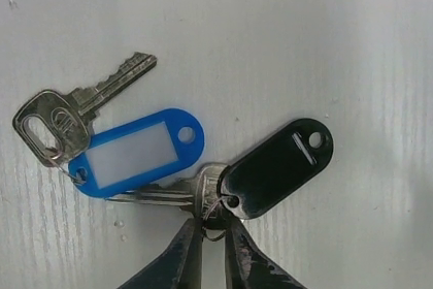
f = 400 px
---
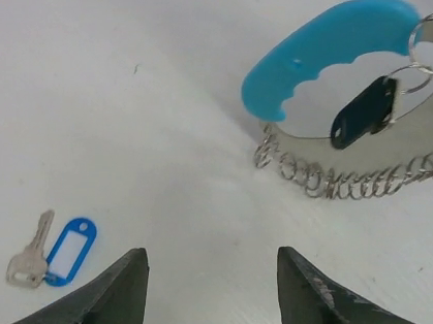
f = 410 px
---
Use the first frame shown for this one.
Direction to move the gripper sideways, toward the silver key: left.
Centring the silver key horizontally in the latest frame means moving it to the right.
